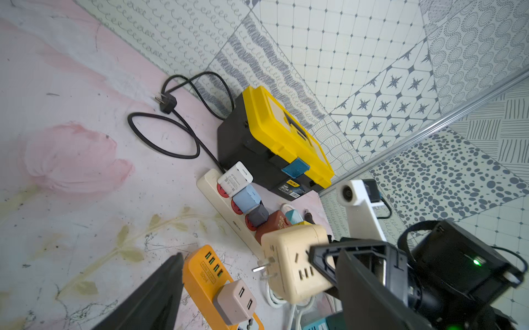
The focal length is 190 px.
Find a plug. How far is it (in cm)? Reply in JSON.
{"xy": [234, 300], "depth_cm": 23.5}
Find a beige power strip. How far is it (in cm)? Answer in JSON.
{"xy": [206, 183], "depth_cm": 37.2}
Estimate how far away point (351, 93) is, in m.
0.657
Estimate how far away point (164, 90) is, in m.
0.454
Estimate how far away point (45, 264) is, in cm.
18.3
